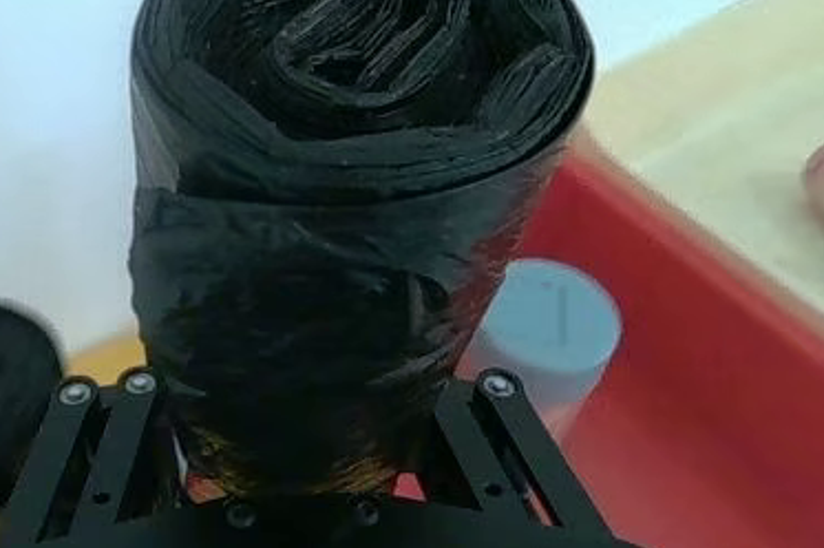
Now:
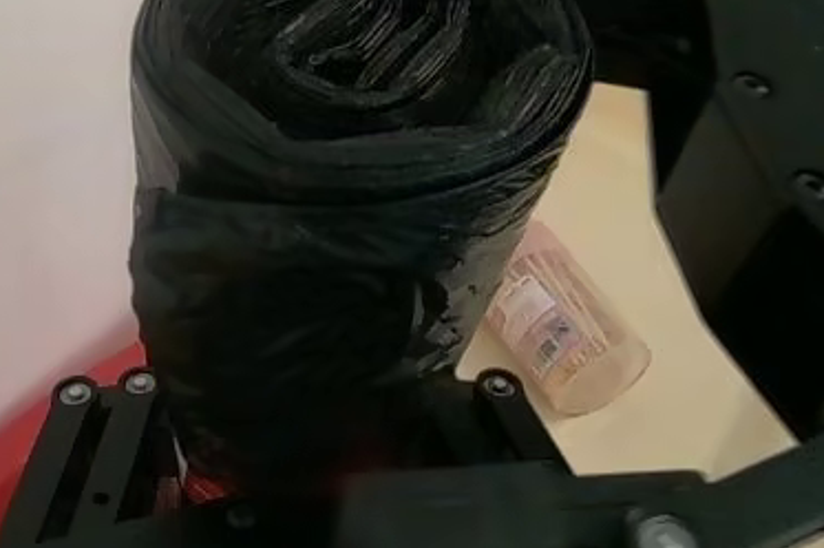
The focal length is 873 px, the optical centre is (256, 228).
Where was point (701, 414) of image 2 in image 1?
out of view
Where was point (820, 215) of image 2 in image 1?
out of view
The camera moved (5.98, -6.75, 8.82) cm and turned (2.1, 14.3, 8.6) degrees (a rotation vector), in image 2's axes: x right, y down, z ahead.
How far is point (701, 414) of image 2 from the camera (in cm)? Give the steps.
Match in image 1: out of view, so can't triangulate
Estimated depth ~ 39.9 cm
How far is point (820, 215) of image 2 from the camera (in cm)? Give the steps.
Match in image 1: out of view, so can't triangulate
Estimated depth ~ 8.3 cm
